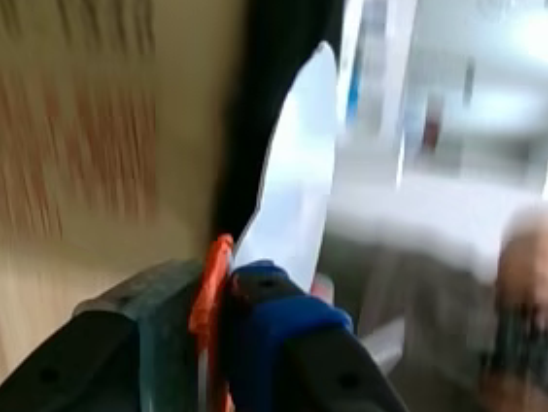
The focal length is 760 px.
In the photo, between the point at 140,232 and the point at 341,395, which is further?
the point at 140,232

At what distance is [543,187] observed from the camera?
2.575 m

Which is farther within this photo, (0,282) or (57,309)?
(57,309)

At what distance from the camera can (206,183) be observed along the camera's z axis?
146 millimetres

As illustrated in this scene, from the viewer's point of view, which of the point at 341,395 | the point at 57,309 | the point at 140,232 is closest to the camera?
the point at 341,395

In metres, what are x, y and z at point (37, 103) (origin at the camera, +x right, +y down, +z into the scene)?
(-0.045, -0.019, 0.147)

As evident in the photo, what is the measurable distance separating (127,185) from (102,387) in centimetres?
7.4

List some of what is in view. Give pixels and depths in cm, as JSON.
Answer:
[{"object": "paddle", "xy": [294, 166], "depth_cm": 14.9}]

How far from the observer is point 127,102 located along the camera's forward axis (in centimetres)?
14.1

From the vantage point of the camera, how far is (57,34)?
0.137 meters

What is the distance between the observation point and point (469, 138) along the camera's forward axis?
8.477 ft

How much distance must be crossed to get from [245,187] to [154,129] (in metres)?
0.020

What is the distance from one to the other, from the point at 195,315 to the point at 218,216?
0.047m

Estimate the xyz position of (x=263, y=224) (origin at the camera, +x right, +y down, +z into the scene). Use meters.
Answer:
(-0.002, 0.004, 0.144)

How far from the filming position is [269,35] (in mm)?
128

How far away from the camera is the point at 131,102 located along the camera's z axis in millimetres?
141

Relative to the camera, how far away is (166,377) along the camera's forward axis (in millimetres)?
100

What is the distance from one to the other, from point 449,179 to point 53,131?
2.505 m
